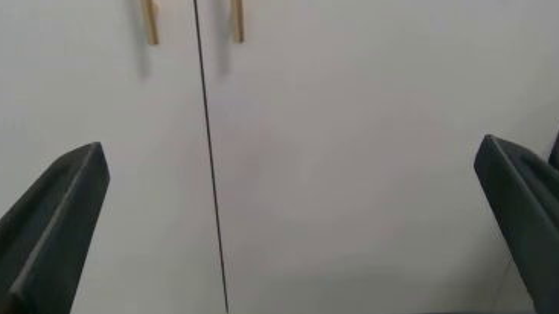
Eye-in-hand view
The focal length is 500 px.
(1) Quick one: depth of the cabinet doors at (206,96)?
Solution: About 52.6 cm.
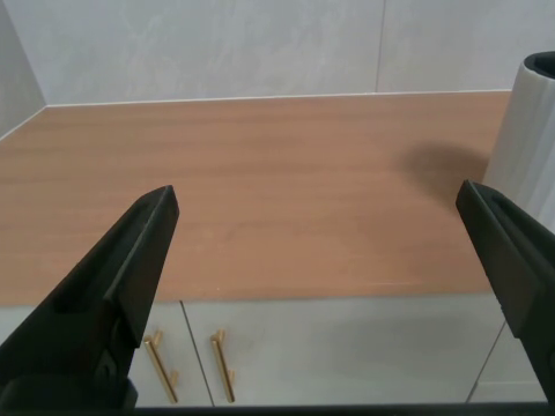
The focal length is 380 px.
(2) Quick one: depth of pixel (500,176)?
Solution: About 40.2 cm.
